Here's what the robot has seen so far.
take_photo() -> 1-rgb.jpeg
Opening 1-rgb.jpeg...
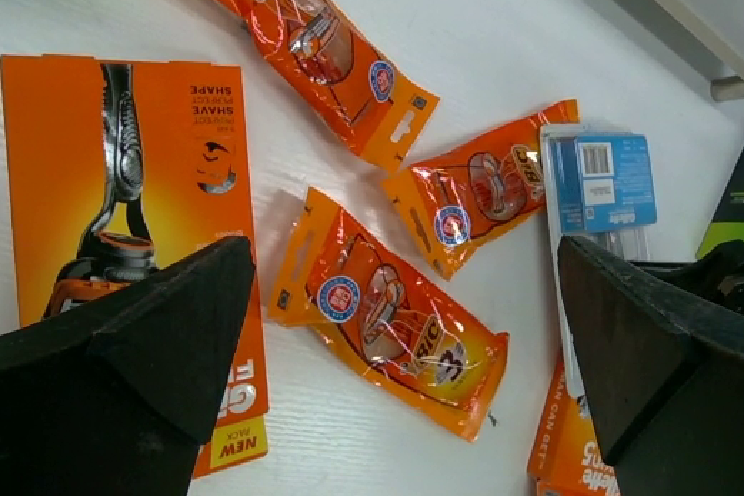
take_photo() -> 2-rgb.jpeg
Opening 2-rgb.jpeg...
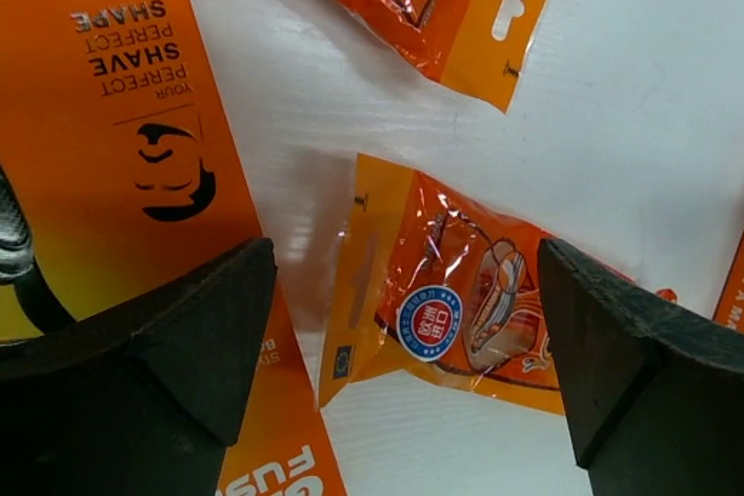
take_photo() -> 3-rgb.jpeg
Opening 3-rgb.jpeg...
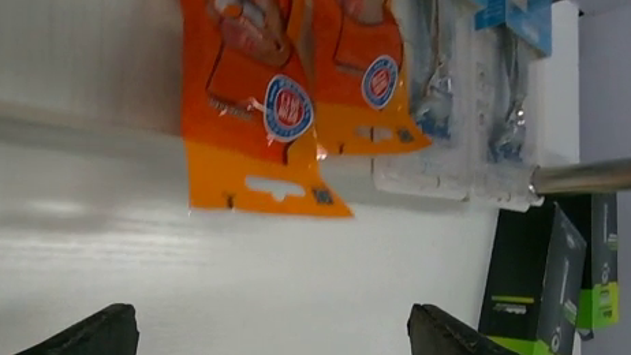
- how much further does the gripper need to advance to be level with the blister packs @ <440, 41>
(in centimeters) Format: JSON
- {"answer_cm": 20.5}
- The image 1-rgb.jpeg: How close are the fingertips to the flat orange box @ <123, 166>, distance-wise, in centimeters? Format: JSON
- {"answer_cm": 16.4}
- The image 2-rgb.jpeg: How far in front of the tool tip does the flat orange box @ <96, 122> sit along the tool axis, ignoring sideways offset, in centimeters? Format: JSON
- {"answer_cm": 1.2}
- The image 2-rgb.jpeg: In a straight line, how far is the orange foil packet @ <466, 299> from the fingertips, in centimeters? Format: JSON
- {"answer_cm": 5.7}
